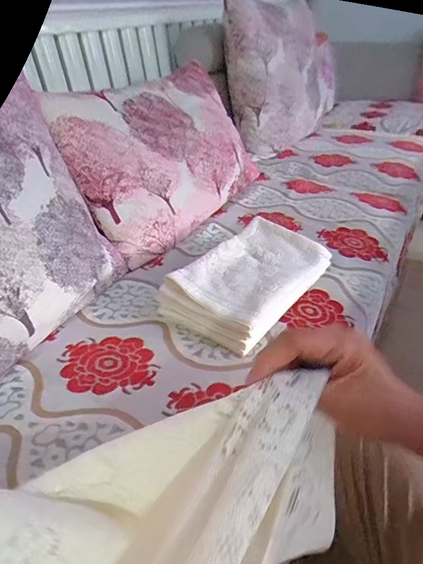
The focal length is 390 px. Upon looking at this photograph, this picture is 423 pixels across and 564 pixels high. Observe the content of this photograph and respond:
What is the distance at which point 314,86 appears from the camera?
1403 mm

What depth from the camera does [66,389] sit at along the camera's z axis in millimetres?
613

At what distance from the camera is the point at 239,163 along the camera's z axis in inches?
44.64

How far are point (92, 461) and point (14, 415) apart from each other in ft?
0.997

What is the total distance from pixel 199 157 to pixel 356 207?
18.40 inches

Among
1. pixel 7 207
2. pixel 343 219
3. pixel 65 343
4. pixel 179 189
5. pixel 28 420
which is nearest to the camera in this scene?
pixel 28 420

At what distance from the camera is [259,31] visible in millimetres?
1202

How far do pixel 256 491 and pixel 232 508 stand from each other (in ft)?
0.051

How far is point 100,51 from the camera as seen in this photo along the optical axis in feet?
3.923

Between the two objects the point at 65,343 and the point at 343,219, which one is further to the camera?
the point at 343,219

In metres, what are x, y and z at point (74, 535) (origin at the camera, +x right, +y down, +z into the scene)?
(-0.109, 0.201, 0.312)

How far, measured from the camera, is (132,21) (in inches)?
49.02

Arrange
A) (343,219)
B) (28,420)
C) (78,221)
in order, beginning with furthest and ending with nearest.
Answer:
(343,219), (78,221), (28,420)

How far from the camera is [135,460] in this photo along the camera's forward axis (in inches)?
12.50

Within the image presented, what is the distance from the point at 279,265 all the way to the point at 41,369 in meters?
0.464

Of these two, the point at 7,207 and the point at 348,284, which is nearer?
the point at 7,207

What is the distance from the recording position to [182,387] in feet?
2.000

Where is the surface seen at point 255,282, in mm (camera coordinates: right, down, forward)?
(79, 0, 708)

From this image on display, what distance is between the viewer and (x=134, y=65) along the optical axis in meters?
1.311

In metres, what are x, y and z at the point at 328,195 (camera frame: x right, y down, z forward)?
(0.352, -0.260, 1.187)

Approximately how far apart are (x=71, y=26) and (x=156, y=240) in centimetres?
68.7

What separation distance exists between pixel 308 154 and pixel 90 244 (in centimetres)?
98.1

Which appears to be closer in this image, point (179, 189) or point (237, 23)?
point (179, 189)
